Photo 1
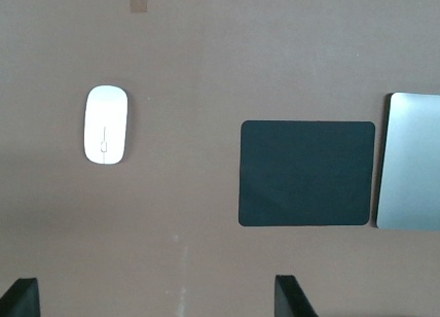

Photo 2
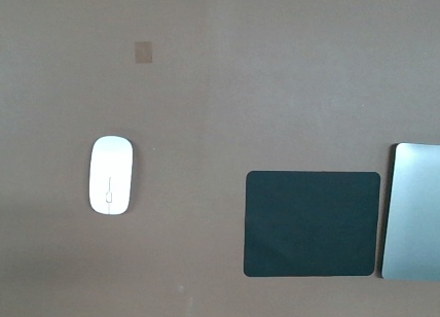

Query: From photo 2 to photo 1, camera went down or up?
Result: Down.
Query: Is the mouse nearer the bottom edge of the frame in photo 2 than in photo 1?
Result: Yes.
